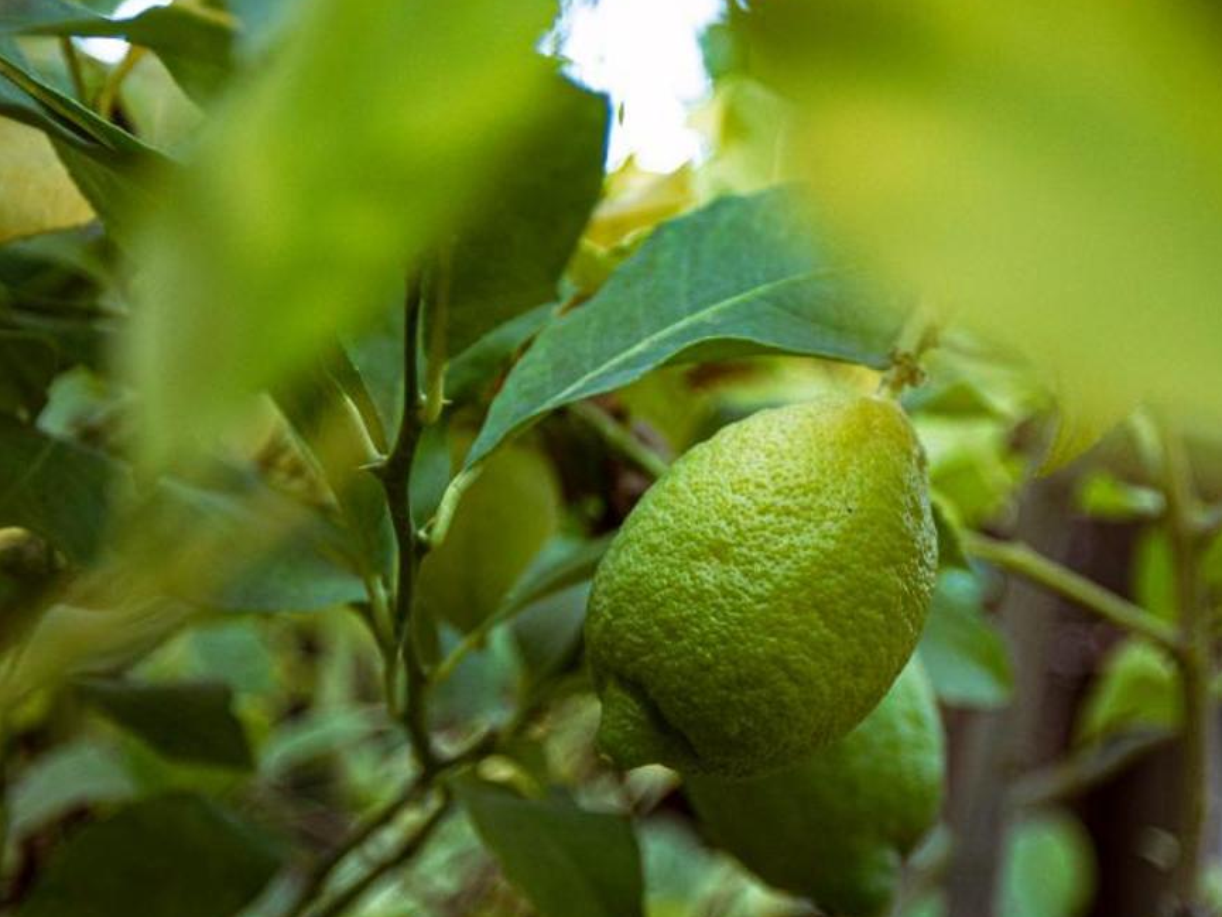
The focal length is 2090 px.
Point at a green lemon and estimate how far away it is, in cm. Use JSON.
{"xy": [763, 589], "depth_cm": 36.7}
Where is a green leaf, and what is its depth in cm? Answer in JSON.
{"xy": [1125, 180], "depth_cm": 18.7}
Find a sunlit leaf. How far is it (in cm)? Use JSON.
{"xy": [368, 103], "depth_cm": 20.2}
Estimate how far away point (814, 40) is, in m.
0.202
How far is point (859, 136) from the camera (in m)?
0.193
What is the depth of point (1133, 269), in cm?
17.9
